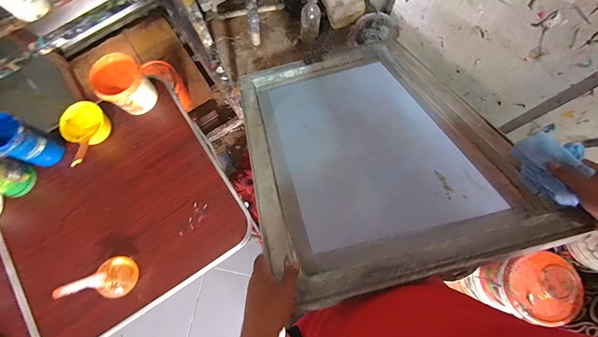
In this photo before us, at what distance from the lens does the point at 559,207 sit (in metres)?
0.430

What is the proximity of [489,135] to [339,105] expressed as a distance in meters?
0.312

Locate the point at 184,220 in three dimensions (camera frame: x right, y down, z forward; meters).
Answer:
(-0.304, 0.138, 0.744)

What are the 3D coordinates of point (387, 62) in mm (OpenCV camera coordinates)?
(247, -299, 827)

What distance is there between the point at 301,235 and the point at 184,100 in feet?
3.527

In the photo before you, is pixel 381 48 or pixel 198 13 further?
pixel 381 48

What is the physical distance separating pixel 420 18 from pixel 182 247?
129.6 centimetres

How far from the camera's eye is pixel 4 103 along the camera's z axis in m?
0.966

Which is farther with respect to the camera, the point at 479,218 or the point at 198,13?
the point at 198,13

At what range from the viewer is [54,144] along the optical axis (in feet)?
2.473

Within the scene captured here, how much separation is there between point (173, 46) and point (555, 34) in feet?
5.225

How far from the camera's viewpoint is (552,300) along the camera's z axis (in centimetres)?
88.2

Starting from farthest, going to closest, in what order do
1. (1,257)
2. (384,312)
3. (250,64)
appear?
(250,64), (1,257), (384,312)

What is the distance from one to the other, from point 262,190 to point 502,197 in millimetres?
410

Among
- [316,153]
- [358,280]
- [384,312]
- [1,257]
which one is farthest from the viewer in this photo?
[1,257]

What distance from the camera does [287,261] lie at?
1.440ft

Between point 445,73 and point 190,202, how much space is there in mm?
1189

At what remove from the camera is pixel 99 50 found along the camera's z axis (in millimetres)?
1480

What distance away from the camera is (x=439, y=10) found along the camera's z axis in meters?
1.157

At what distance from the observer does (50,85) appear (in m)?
1.195

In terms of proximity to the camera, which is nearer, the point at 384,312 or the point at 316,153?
the point at 384,312

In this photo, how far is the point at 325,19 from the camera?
149.8cm

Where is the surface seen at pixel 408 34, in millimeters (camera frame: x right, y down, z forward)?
(502, -615, 1352)
